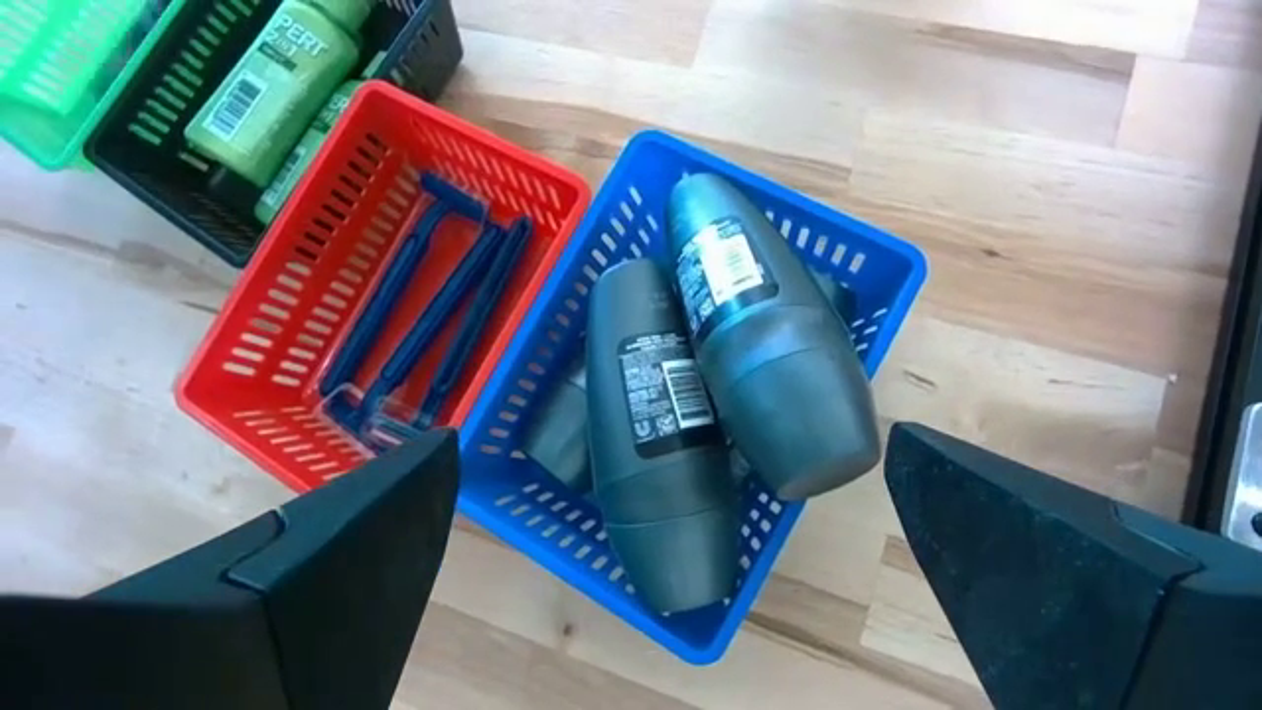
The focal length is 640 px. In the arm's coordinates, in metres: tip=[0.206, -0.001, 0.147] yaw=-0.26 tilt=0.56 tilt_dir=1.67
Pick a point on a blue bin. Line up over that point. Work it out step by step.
Blue bin: pixel (515, 499)
Spot straight below the gripper: (731, 463)
Error right in the picture ≈ -0.083 m
Error up in the picture ≈ -0.014 m
Picture right, in the arm's axes = (cos(yaw), sin(yaw)) = (cos(-0.26), sin(-0.26)) = (0.966, -0.257)
Picture up, in the arm's axes = (-sin(yaw), cos(yaw)) = (0.257, 0.966)
Move = error right * picture right + error up * picture up = -0.083 * (0.966, -0.257) + (-0.014) * (0.257, 0.966) = (-0.084, 0.008) m
Goal = tip + move = (0.206, -0.001) + (-0.084, 0.008) = (0.122, 0.007) m
Distance to move = sqrt((-0.084)^2 + 0.008^2) = 0.084 m
Lined up to begin with (within 0.02 m)? 0.084 >= 0.02, so no
